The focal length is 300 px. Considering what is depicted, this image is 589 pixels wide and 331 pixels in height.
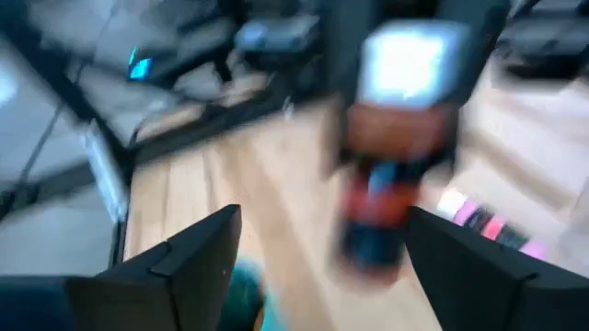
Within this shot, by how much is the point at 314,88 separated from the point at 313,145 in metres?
0.14

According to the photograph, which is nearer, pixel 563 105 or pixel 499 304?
pixel 499 304

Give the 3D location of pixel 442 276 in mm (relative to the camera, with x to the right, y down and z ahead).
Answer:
(41, 31, 83)

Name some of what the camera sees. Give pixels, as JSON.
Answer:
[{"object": "red bottle", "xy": [397, 165]}]

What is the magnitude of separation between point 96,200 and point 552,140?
27.23 inches

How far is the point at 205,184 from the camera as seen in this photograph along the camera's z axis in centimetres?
47.8

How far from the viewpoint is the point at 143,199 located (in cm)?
48.5

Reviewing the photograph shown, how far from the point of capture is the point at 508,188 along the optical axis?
351 millimetres

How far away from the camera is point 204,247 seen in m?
0.07

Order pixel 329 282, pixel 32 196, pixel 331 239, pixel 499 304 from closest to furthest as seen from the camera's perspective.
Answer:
pixel 499 304 → pixel 329 282 → pixel 331 239 → pixel 32 196

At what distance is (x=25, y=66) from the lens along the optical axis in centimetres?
38.3

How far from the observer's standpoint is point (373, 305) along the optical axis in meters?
0.29

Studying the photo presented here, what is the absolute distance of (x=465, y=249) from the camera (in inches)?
2.87

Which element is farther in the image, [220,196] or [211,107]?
[211,107]

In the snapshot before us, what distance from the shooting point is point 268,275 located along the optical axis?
13.50 inches

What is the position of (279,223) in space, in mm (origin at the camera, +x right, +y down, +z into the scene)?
(-20, 75, 391)

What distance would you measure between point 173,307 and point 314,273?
29.0 centimetres

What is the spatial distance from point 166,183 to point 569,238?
0.53m
